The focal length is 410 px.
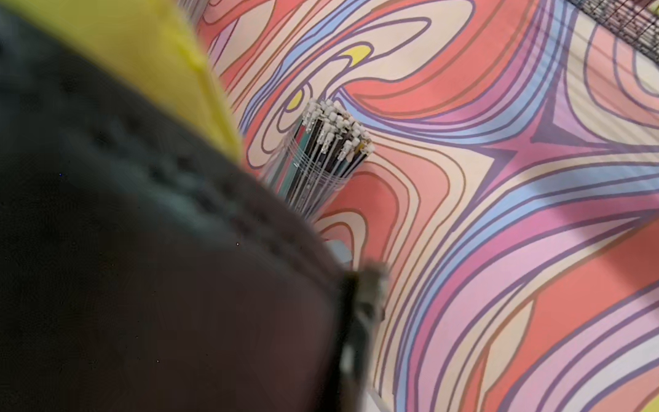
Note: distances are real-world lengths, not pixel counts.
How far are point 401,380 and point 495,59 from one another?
35.1 cm

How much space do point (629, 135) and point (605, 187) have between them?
1.78 inches

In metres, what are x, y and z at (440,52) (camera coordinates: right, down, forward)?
(0.121, -0.161, 0.485)

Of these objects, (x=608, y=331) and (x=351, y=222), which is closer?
(x=608, y=331)

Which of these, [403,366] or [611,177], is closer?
[611,177]

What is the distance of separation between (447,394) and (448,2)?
406 millimetres

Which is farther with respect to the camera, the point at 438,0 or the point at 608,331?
the point at 438,0

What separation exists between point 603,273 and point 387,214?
213mm

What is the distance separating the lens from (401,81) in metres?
0.510

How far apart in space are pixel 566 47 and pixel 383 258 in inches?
10.73

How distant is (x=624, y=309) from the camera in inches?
15.98

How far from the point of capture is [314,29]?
0.571 m

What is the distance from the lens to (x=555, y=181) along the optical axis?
0.432 metres

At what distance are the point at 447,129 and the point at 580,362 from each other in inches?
9.75

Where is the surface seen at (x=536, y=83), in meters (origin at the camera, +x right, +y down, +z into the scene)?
(0.200, -0.112, 0.438)

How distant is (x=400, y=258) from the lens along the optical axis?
510mm

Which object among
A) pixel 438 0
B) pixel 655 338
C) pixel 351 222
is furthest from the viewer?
pixel 351 222

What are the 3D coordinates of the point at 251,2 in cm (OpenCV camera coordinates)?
(-12.6, -29.6, 63.2)

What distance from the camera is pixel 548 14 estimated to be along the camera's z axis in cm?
43.1

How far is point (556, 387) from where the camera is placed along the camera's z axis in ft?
1.413

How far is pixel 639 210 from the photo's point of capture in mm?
401

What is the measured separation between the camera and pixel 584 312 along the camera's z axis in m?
0.421

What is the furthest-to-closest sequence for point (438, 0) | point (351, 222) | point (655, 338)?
point (351, 222), point (438, 0), point (655, 338)
